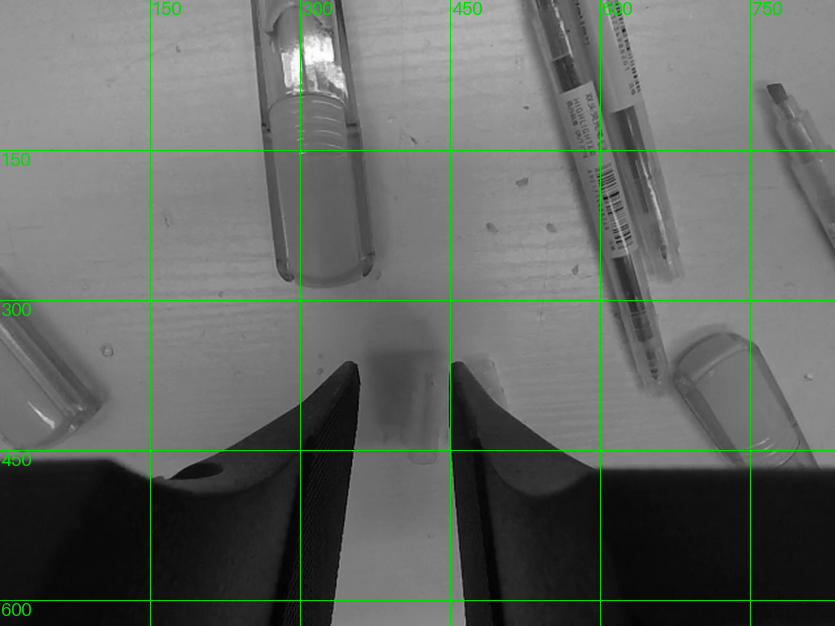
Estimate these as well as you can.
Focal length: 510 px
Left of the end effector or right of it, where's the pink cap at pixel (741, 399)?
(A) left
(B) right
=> B
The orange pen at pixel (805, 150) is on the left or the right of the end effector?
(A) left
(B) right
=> B
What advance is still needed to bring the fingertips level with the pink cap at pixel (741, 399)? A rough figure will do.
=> 7 mm
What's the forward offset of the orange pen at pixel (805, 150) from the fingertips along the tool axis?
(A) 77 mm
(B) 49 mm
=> B
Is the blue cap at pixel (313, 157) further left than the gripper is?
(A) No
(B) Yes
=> B
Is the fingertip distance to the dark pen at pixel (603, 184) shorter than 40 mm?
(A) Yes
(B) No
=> B
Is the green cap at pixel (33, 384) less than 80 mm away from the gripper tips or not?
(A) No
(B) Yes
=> A
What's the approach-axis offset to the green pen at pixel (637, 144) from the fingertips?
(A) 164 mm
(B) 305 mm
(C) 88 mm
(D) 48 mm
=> D
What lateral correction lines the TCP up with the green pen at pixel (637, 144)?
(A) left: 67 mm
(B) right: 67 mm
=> B
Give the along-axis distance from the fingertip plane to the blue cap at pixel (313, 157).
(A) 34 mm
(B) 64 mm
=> A
